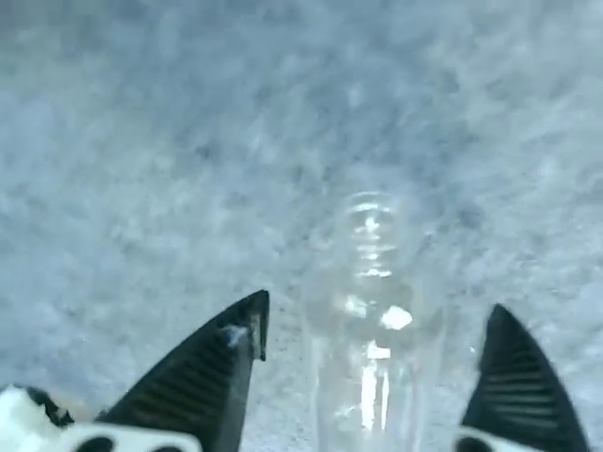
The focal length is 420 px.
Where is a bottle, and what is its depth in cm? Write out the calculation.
Position in the image: (373, 325)
Edges: (303, 322), (445, 322)
Span in the image = 445 − 303 = 142 px
True span ≈ 4.9 cm
Distance from the camera = focal length × true span ÷ span in the image = 420 × 4.9 ÷ 142 = 14.5 cm
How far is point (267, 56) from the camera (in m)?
0.109
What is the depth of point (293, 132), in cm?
11.9
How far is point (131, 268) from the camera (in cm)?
16.0
